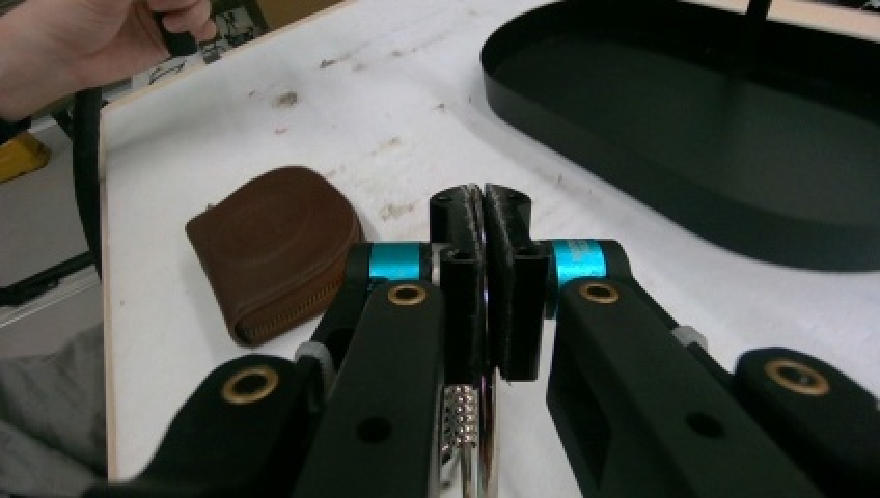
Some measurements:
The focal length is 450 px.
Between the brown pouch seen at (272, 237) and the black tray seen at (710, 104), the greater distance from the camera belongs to the black tray.
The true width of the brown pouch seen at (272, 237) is eight centimetres.
